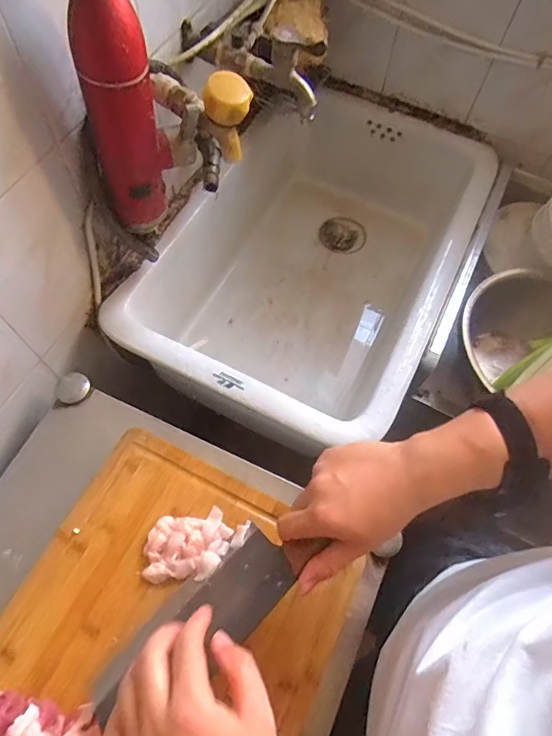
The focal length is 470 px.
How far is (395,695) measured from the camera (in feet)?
1.17

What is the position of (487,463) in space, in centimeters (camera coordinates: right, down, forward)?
(15.8, 7.1, 35.2)

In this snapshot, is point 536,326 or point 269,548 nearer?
point 269,548

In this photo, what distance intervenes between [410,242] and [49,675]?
844 mm

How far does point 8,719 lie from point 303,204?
84.6 centimetres

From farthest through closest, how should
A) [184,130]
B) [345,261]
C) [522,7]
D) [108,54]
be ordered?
[345,261] → [522,7] → [184,130] → [108,54]

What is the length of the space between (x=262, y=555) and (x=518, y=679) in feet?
0.68

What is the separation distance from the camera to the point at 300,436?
551 mm

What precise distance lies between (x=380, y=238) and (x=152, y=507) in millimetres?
679

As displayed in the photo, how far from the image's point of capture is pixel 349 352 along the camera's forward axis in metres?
0.79

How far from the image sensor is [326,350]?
812 millimetres

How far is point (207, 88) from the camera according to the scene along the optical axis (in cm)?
43.3

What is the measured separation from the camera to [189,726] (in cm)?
26.7

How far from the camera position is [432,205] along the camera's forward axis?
86.2 cm

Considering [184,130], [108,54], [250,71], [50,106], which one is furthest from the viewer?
[250,71]

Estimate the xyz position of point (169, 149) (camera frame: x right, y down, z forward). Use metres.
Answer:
(-0.109, -0.225, 0.485)

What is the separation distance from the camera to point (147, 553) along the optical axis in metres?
0.47

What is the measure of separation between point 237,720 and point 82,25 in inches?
19.43

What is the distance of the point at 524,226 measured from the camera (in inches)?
31.85

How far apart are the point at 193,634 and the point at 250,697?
0.06m

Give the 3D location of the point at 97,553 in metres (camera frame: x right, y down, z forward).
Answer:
(-0.179, 0.186, 0.473)

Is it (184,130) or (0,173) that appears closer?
(0,173)
